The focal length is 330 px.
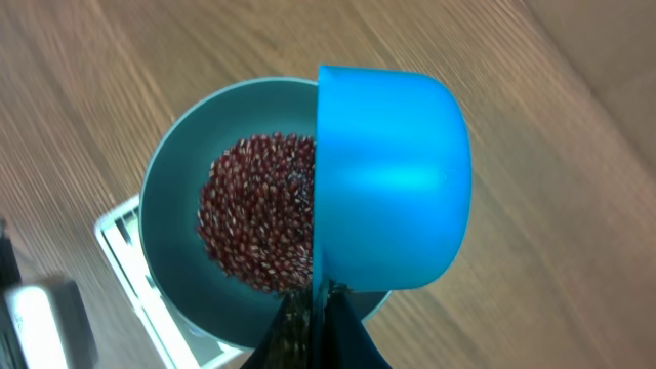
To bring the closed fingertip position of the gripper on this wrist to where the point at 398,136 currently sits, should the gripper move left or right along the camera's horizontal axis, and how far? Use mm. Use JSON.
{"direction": "right", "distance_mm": 22}

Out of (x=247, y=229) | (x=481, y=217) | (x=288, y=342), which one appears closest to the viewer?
(x=288, y=342)

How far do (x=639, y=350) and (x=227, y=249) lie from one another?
38.3 centimetres

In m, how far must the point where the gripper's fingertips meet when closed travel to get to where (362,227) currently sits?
0.025

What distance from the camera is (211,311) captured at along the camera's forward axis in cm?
21.0

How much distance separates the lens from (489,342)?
299mm

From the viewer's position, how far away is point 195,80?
0.316 m

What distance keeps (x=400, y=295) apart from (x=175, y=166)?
0.711 ft

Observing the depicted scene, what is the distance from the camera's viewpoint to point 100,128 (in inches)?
11.92

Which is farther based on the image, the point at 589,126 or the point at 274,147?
the point at 589,126

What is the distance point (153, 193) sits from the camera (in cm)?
20.6

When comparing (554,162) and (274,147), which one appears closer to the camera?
(274,147)

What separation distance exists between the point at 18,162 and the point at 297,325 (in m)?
0.353

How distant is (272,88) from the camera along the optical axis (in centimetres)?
21.9

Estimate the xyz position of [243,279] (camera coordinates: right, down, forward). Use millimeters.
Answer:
(-60, 70, 242)

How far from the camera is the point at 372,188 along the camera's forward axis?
0.095 metres

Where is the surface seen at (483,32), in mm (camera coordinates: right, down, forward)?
(165, -158, 346)

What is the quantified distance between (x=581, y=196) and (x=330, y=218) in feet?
1.124

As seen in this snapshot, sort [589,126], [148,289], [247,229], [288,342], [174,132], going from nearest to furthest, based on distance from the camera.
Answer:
[288,342], [174,132], [247,229], [148,289], [589,126]

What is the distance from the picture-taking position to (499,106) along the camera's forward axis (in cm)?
33.4

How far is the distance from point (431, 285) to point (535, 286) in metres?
0.101

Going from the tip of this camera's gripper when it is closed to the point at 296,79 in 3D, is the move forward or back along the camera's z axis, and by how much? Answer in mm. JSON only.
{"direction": "forward", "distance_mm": 118}

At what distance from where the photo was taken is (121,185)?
297 mm

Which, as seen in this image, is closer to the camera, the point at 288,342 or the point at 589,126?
the point at 288,342

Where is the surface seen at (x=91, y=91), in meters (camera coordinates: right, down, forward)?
(-0.218, -0.085, 0.307)

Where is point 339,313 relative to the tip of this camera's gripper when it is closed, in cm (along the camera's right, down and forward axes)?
(0.3, -0.6, -2.0)

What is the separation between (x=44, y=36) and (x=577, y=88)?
0.531 meters
